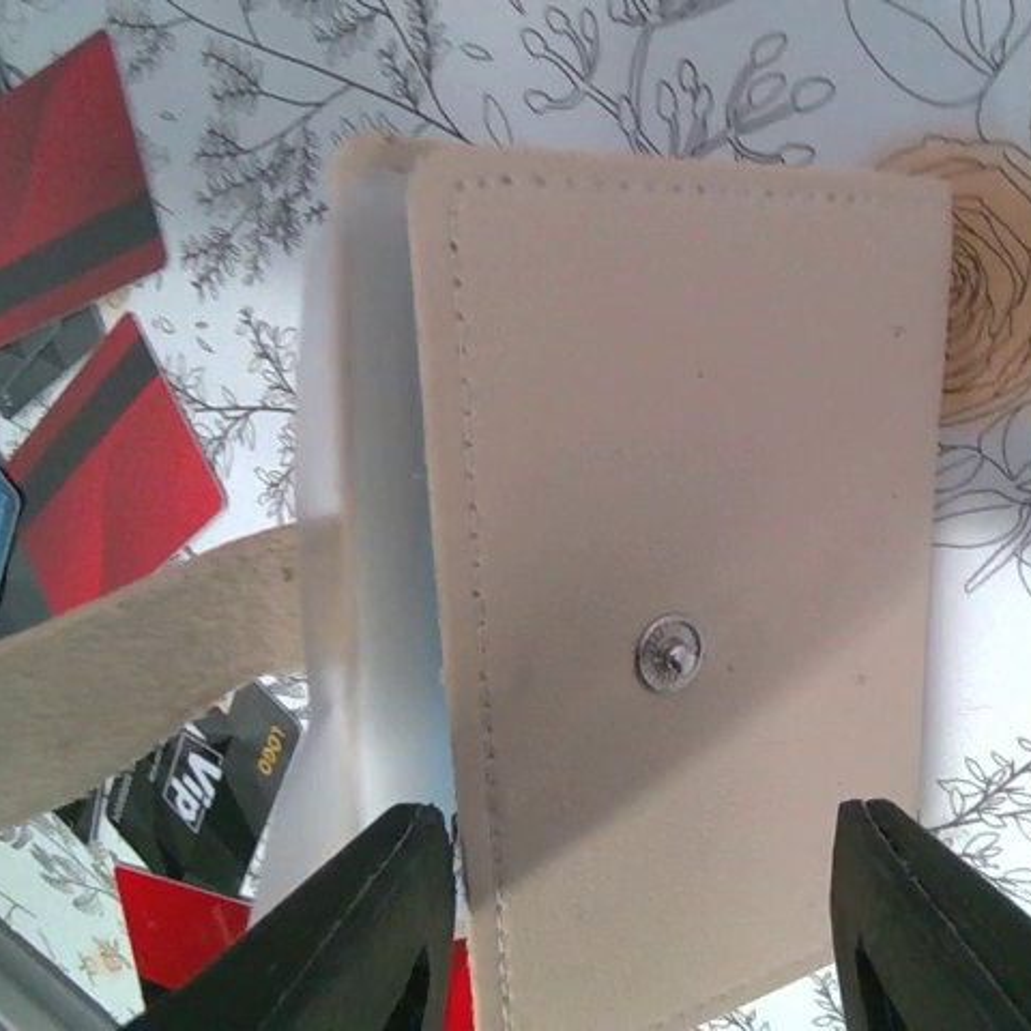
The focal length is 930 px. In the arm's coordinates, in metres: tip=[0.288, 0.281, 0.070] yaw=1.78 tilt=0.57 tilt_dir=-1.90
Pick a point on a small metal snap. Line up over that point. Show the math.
Small metal snap: pixel (673, 634)
Spot straight below the gripper: (725, 786)
Gap right in the image: about -0.003 m
Gap up in the image: about 0.020 m
Image right, in the arm's axes = (cos(yaw), sin(yaw)) = (cos(1.78), sin(1.78)) = (-0.208, 0.978)
Image up, in the arm's axes = (-sin(yaw), cos(yaw)) = (-0.978, -0.208)
Move = gap right * image right + gap up * image up = -0.003 * (-0.208, 0.978) + 0.020 * (-0.978, -0.208) = (-0.019, -0.007) m
Goal = tip + move = (0.288, 0.281) + (-0.019, -0.007) = (0.269, 0.274) m
Length of the move = sqrt((-0.019)^2 + (-0.007)^2) = 0.02025 m
Lined up to begin with (within 0.02 m)? 0.02025 >= 0.02, so no
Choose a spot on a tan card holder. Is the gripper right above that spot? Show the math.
Tan card holder: pixel (608, 574)
Spot straight below the gripper: (725, 786)
Gap right in the image: about -0.006 m
Gap up in the image: about 0.029 m
Image right, in the arm's axes = (cos(yaw), sin(yaw)) = (cos(1.78), sin(1.78)) = (-0.208, 0.978)
Image up, in the arm's axes = (-sin(yaw), cos(yaw)) = (-0.978, -0.208)
Move = gap right * image right + gap up * image up = -0.006 * (-0.208, 0.978) + 0.029 * (-0.978, -0.208) = (-0.027, -0.012) m
Goal = tip + move = (0.288, 0.281) + (-0.027, -0.012) = (0.261, 0.269) m
Length of the move = sqrt((-0.027)^2 + (-0.012)^2) = 0.030 m
Lined up (within 0.02 m)? 0.030 >= 0.02, so no
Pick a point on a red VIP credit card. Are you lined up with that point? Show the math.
Red VIP credit card: pixel (39, 205)
Spot straight below the gripper: (725, 786)
Gap right in the image: about -0.200 m
Gap up in the image: about 0.093 m
Image right, in the arm's axes = (cos(yaw), sin(yaw)) = (cos(1.78), sin(1.78)) = (-0.208, 0.978)
Image up, in the arm's axes = (-sin(yaw), cos(yaw)) = (-0.978, -0.208)
Move = gap right * image right + gap up * image up = -0.200 * (-0.208, 0.978) + 0.093 * (-0.978, -0.208) = (-0.049, -0.215) m
Goal = tip + move = (0.288, 0.281) + (-0.049, -0.215) = (0.239, 0.066) m
Length of the move = sqrt((-0.049)^2 + (-0.215)^2) = 0.221 m
Lined up (within 0.02 m)? 0.221 >= 0.02, so no
